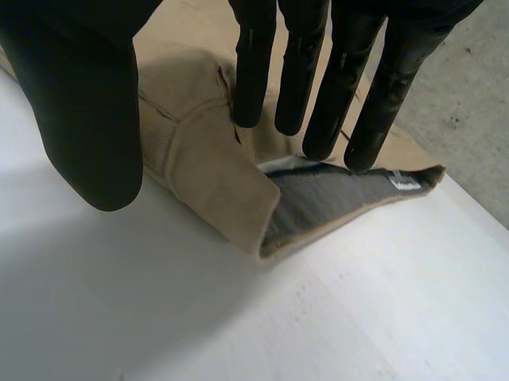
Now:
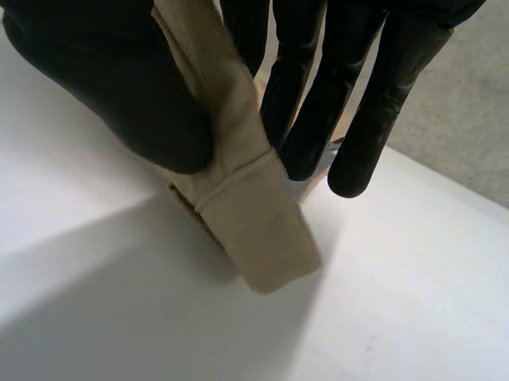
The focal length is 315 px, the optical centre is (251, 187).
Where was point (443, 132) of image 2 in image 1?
[498, 166]
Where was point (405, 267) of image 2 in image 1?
[399, 250]
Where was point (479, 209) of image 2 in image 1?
[506, 246]
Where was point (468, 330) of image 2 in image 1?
[431, 307]
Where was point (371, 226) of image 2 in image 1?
[384, 213]
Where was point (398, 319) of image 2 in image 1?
[375, 274]
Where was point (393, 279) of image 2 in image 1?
[384, 252]
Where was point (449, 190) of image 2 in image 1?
[482, 221]
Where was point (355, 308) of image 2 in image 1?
[343, 253]
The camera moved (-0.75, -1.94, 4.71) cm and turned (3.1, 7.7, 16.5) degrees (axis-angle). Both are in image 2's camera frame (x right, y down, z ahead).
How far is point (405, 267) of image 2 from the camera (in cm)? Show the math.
Match in image 1: (399, 250)
Lens distortion: small
Without the rotation = (399, 250) rotated by (-3.1, -7.7, -16.5) degrees = (365, 227)
Shift in x = 365 - 405 = -40 px
Pixels from centre = 365 - 251 = 114 px
Depth = (focal length × move right - pixels from centre × move ahead) / shift = (315 × (-0.75) - 114 × 4.71) / (-40) = (-236.25 - 536.94) / (-40) = -773.19 / (-40) = 19.3 cm
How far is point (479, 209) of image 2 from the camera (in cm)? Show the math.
Match in image 1: (506, 246)
Lens distortion: small
Without the rotation = (506, 246) rotated by (-3.1, -7.7, -16.5) degrees = (452, 194)
Shift in x = 452 - 479 = -27 px
Pixels from centre = 452 - 251 = 201 px
Depth = (focal length × move right - pixels from centre × move ahead) / shift = (315 × (-0.75) - 201 × 4.71) / (-27) = (-236.25 - 946.71) / (-27) = -1182.96 / (-27) = 43.8 cm
